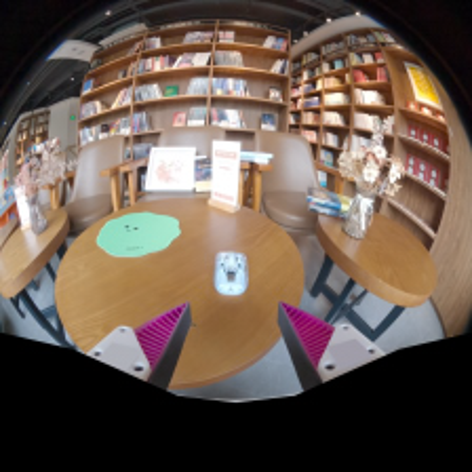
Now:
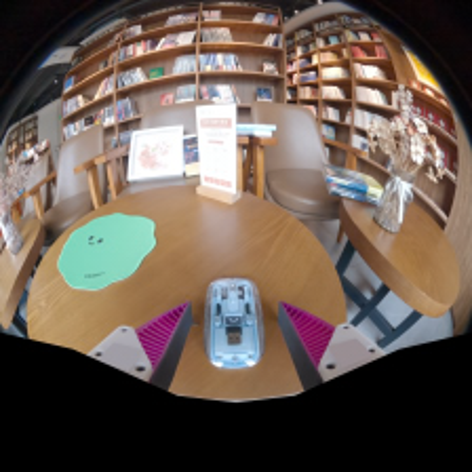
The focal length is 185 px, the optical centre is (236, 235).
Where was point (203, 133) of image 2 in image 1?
[216, 161]
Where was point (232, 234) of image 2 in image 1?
[232, 231]
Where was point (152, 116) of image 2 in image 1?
[170, 136]
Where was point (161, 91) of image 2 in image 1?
[174, 109]
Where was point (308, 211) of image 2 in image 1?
[296, 226]
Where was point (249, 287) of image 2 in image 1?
[241, 256]
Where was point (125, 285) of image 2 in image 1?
[160, 254]
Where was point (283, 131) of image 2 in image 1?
[280, 158]
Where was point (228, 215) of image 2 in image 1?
[230, 220]
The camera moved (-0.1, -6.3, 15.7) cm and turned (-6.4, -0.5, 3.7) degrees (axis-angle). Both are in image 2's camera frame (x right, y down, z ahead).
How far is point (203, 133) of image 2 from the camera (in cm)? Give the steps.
Same point in image 1: (216, 161)
Lens distortion: too large to triangulate
Depth by eye ≈ 36.0 cm
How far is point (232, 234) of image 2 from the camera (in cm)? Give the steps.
Same point in image 1: (232, 231)
Lens distortion: small
With the camera's turn undone = (232, 231) rotated by (6.4, 0.5, -3.7) degrees = (233, 210)
Parallax in y = 210 - 234 = -24 px
Pixels from centre = 210 - 235 = -25 px
Depth = (focal length × move down - pixels from centre × move ahead) / parallax = (185 × (-6.3) - (-25) × 15.7) / (-24) = (-1165.5 - (-392.5)) / (-24) = -773 / (-24) = 32.2 cm
